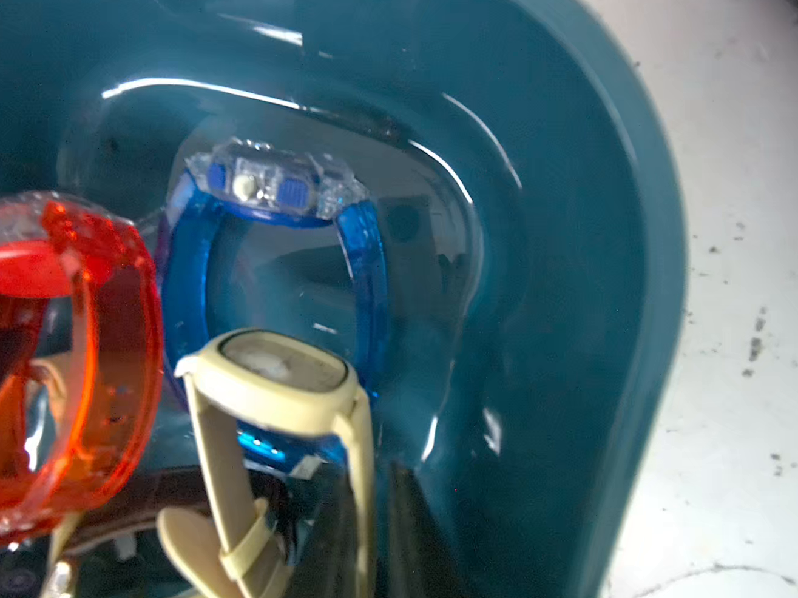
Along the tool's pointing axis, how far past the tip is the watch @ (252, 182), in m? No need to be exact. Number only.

0.02

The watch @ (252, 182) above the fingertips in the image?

yes

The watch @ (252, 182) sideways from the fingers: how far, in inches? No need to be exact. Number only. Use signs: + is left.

1

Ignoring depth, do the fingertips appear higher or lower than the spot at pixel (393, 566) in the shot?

higher

